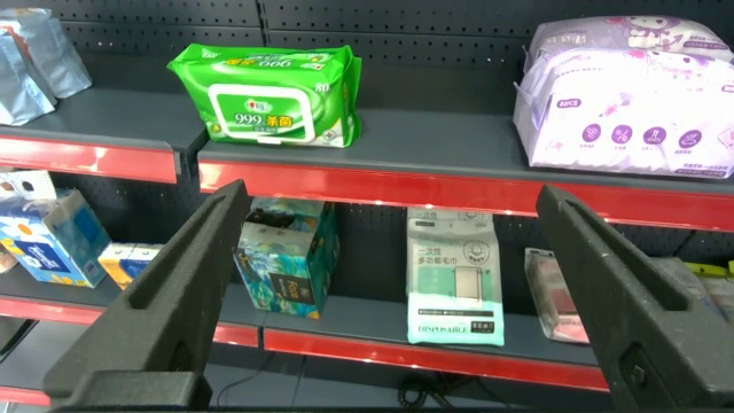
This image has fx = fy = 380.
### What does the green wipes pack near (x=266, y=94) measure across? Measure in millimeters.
107 mm.

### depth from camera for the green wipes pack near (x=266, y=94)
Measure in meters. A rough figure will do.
0.40 m.

